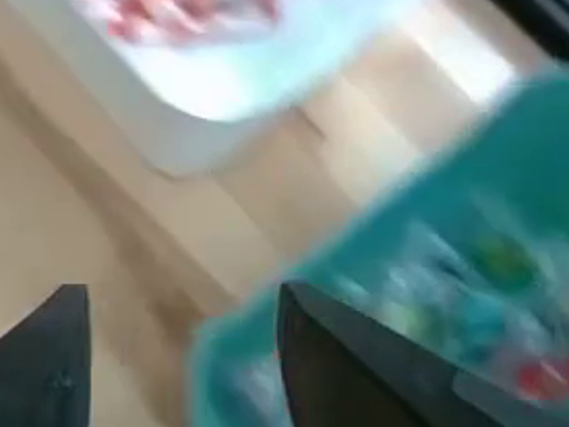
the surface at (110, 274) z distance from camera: 28.5 centimetres.
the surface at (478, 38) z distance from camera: 37.6 centimetres.
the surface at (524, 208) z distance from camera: 32.6 centimetres.
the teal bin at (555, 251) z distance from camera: 32.8 centimetres.
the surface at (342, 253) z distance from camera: 27.9 centimetres.
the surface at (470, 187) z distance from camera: 32.4 centimetres.
